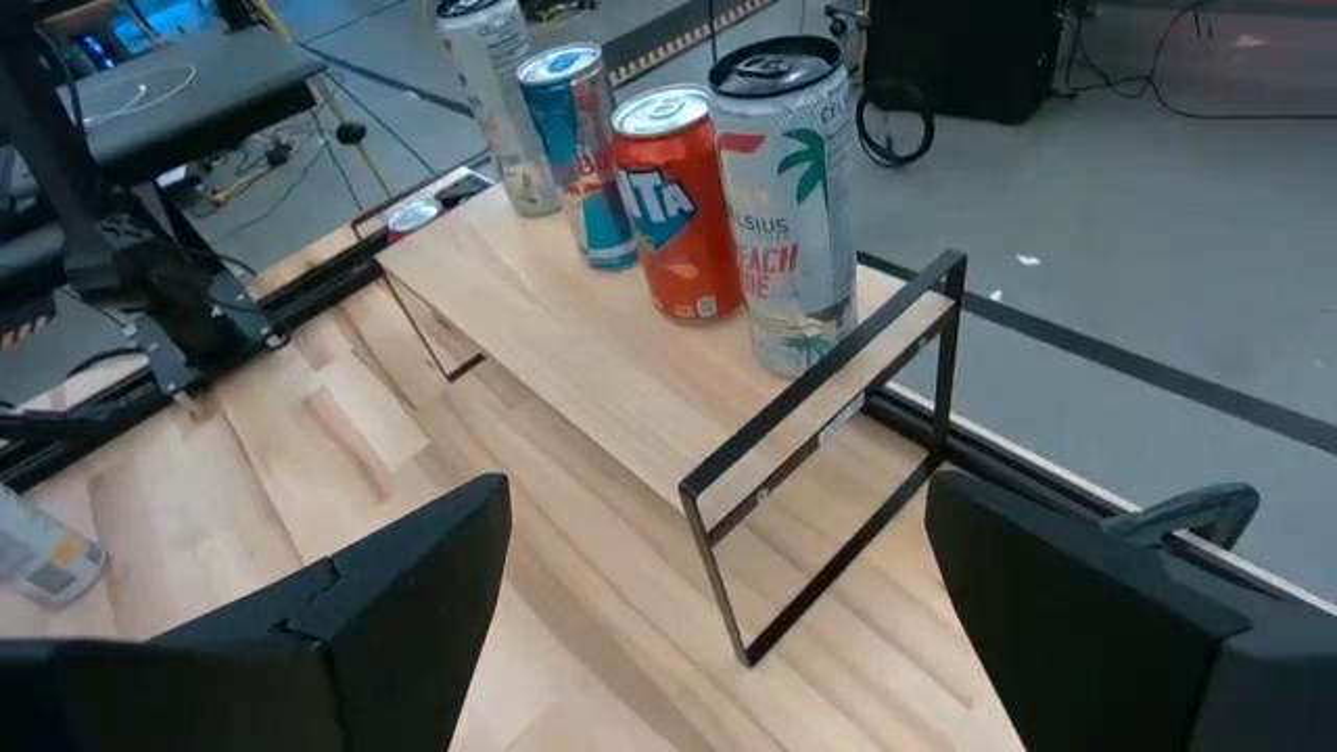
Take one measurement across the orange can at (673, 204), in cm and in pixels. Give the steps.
Actual size ≈ 12.5 cm
Endpoints: (654, 91), (694, 319)
Size in pixels = √((694 − 654)² + (319 − 91)²) = 231 px
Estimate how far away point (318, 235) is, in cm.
282.7
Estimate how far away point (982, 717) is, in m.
0.359
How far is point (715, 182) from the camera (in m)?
0.340
